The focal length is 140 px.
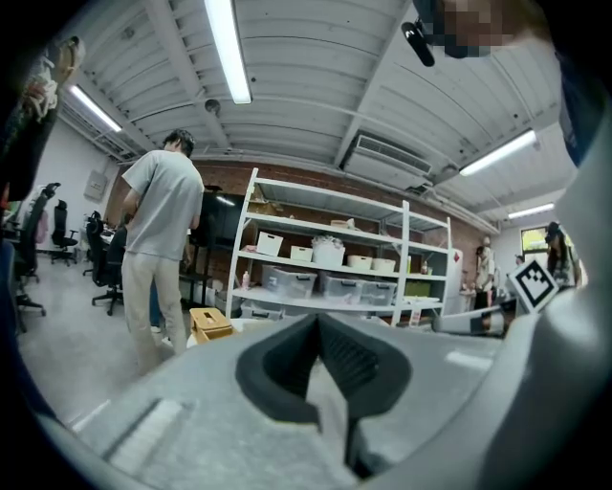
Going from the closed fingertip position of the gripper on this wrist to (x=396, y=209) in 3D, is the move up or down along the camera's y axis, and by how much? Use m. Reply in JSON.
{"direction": "up", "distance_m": 0.501}

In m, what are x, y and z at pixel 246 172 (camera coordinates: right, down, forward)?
(-1.087, -1.169, 2.089)

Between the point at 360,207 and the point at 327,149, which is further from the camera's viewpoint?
the point at 327,149

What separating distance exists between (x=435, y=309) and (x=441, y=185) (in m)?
2.18

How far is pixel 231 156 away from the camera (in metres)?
1.92

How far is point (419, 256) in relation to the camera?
7.542ft

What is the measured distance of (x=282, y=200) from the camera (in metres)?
2.02

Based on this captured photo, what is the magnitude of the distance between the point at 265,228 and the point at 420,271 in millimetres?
2781

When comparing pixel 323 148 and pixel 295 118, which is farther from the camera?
pixel 323 148

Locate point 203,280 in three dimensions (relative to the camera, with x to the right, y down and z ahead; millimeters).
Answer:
(-1422, 477, 1577)

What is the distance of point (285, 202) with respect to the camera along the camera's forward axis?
2.08 m

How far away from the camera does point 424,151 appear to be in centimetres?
163.4

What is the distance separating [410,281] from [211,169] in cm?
371.2

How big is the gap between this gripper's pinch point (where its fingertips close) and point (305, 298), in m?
1.52

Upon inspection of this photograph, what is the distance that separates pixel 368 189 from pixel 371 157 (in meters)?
0.65

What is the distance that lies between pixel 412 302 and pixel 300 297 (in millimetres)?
1494

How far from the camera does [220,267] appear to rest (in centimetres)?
190.0

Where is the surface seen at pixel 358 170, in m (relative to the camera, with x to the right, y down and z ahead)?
(0.719, -1.169, 2.093)

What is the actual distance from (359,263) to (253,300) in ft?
4.43

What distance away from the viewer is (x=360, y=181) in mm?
2329

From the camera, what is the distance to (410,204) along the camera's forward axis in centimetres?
243.5

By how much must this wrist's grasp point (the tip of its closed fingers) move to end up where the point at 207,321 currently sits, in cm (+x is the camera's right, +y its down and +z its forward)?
(-41.5, 24.6, 33.8)

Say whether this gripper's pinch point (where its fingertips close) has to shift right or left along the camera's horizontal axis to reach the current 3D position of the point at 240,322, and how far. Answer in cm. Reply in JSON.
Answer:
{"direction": "left", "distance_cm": 40.0}

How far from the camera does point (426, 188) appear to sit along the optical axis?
6.681 feet

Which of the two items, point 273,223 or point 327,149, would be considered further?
point 327,149
